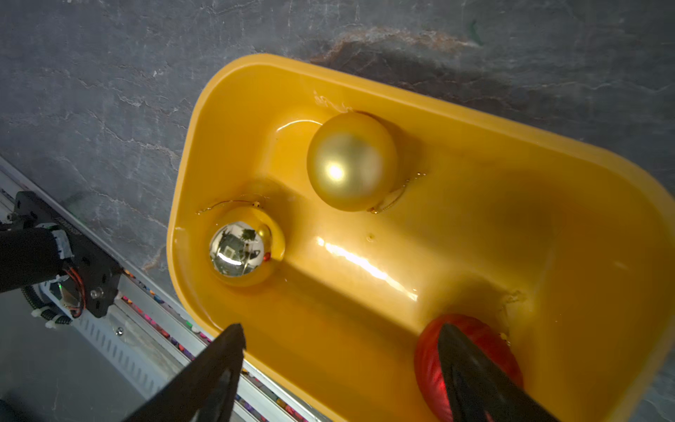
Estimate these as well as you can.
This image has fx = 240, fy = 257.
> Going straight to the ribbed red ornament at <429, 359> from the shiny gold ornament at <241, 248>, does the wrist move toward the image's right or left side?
right
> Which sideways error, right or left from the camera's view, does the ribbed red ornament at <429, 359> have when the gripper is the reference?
right
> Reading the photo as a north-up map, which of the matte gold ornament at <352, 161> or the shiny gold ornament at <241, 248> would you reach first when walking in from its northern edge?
the matte gold ornament
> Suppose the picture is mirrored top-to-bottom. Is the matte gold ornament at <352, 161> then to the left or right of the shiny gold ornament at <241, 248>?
right
